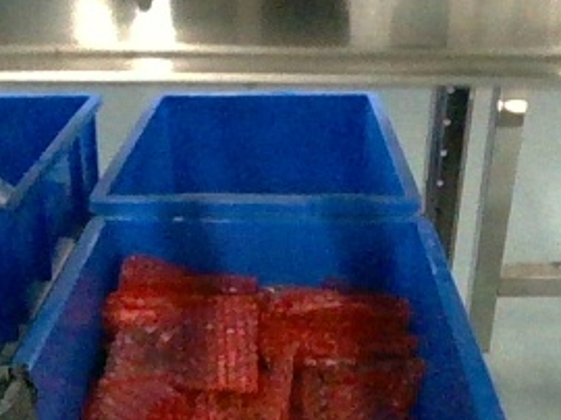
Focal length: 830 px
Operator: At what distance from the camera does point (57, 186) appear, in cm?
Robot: 108.6 cm
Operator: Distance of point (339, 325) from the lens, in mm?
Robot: 813 mm
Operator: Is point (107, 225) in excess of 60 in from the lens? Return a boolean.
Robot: false
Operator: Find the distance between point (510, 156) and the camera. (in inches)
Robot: 43.1 in
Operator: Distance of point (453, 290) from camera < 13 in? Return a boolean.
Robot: false
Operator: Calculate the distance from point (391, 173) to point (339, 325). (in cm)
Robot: 26.0 cm
